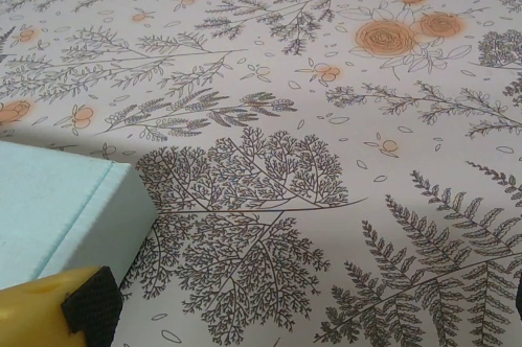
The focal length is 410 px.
if the hand moves 2.3 cm straight ahead, does it still fall short of the teal box at [57, 211]
Return a boolean. true
Is the gripper lined up with the teal box at [57, 211] to within 4 cm? Return a boolean. false
